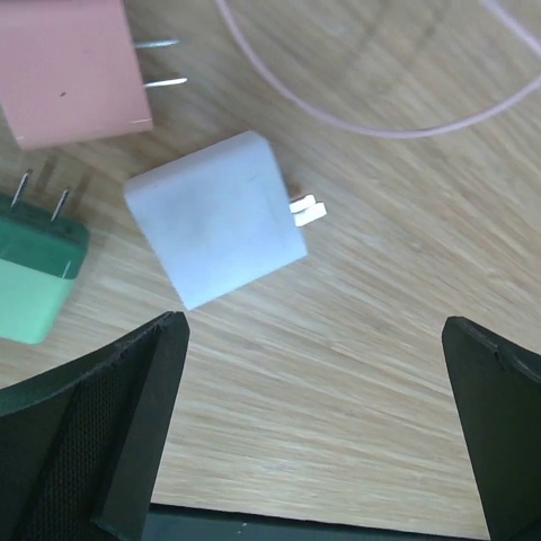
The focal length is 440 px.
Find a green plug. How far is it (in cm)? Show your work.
Position in the image: (24, 253)
Edge pixels: (25, 173), (25, 342)
Span in pixels = 342 - 173 = 169 px
Real span: about 6.2 cm
Distance from the camera = focal length * real span / span in pixels = 440 * 6.2 / 169 = 16.1 cm
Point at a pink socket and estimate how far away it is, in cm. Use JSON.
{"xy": [59, 56], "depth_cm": 13.1}
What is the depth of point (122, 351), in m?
0.106
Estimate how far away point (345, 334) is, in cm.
25.6
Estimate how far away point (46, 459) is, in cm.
7.3
